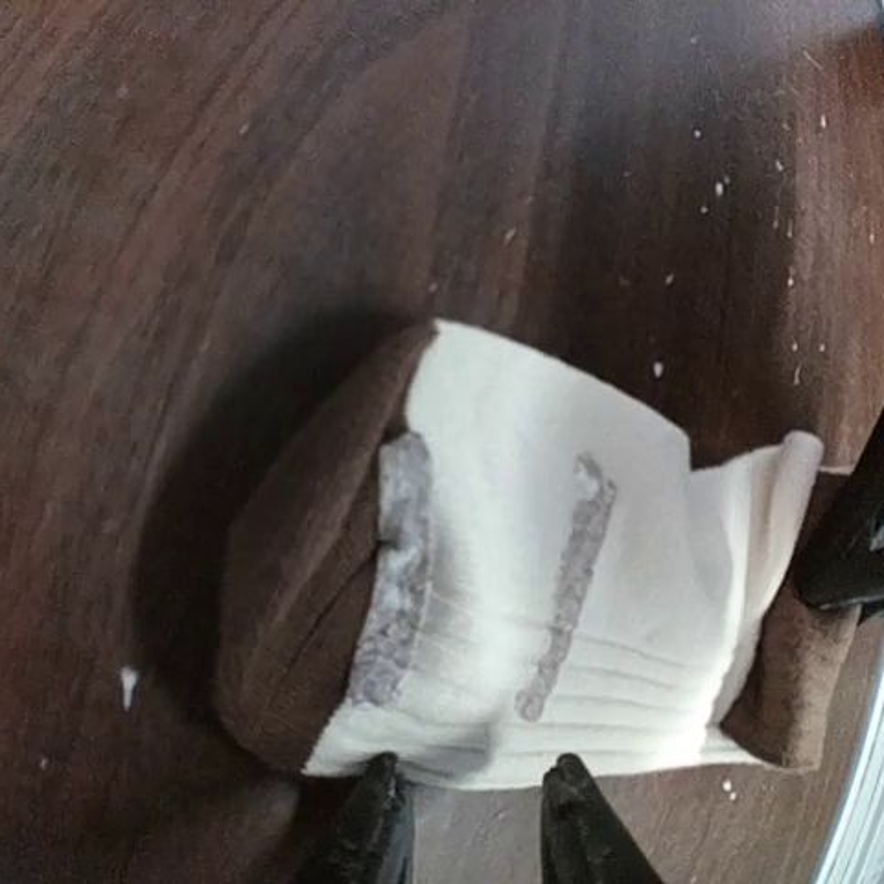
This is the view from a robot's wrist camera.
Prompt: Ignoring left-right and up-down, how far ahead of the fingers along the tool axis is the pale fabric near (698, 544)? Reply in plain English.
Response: 4.4 cm forward.

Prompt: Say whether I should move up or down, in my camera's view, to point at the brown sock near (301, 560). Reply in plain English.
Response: Go up.

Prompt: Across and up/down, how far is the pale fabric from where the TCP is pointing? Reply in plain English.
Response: Shift it 4.7 cm to the right and 1.9 cm up.

